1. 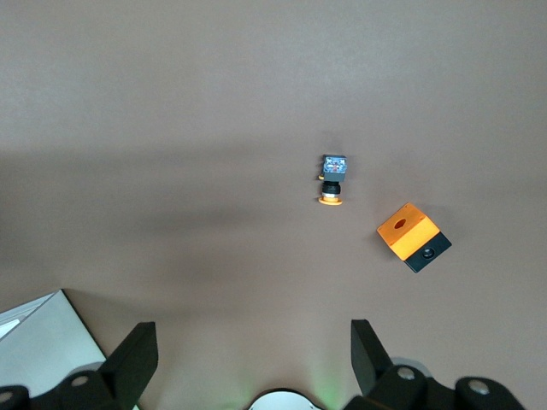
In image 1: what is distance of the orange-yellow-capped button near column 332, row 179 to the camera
Approximately 516 mm.

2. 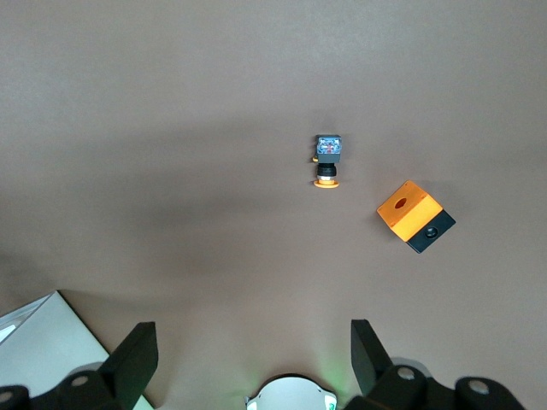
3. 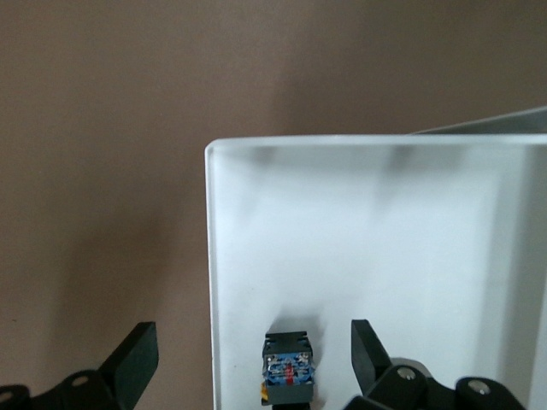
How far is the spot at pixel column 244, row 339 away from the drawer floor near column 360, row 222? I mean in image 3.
Approximately 127 mm.

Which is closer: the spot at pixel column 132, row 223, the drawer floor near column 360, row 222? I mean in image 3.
The drawer floor near column 360, row 222.

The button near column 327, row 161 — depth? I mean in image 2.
Approximately 487 mm.

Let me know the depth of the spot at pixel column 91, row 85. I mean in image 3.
Approximately 361 mm.

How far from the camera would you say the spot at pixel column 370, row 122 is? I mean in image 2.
Approximately 494 mm.

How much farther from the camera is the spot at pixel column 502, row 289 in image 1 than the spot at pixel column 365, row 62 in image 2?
138 mm.

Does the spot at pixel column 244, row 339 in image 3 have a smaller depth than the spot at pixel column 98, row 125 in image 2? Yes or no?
Yes.

